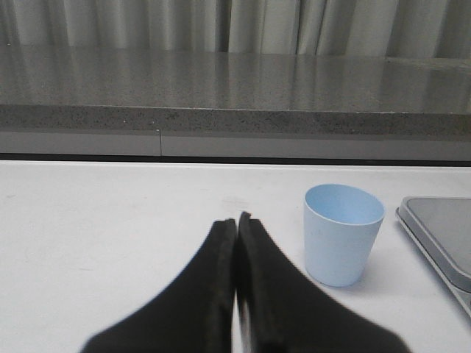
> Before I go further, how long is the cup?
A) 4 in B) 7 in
A)
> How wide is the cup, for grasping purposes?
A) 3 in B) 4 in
A)
